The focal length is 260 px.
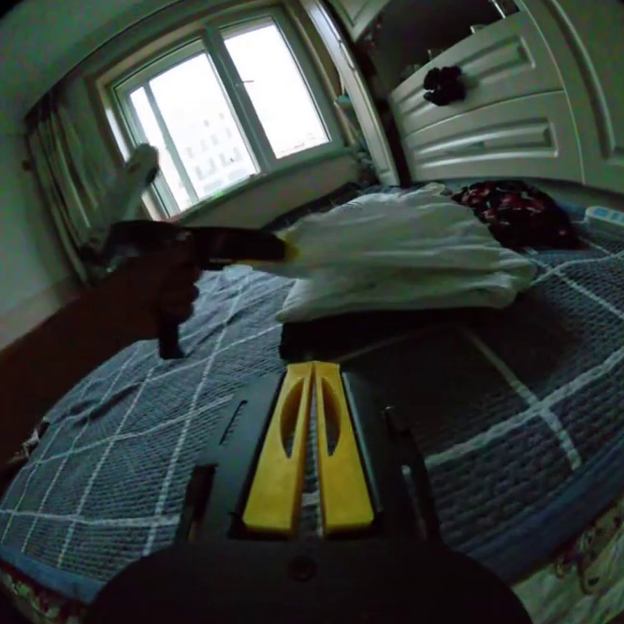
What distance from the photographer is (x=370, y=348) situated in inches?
15.79

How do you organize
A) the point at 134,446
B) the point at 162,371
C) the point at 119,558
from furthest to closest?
the point at 162,371 > the point at 134,446 > the point at 119,558

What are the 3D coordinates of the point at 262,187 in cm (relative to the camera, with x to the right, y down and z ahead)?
(-47.8, -122.9, 245.7)

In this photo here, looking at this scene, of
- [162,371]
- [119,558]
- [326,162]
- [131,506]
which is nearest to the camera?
[119,558]

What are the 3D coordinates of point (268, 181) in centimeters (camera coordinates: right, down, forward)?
(-42.4, -128.1, 244.5)

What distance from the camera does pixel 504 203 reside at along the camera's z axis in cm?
59.3

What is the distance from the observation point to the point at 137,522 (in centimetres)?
23.9

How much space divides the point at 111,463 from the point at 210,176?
9.604 ft

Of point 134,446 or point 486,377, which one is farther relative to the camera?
point 134,446

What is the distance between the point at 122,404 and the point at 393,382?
0.703 meters

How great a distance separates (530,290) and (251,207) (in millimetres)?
2559

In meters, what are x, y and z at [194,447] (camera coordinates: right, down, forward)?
(-0.188, 0.202, 0.347)

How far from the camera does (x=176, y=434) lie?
39.1 centimetres

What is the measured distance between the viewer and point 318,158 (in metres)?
2.408

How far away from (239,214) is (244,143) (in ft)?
2.638

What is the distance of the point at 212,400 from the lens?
17.44 inches

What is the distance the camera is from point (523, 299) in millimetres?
353

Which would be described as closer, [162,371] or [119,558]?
[119,558]

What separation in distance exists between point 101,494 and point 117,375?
0.621 meters

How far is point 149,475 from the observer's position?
32.0cm

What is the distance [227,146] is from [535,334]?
3090 mm

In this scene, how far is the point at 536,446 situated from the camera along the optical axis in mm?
169
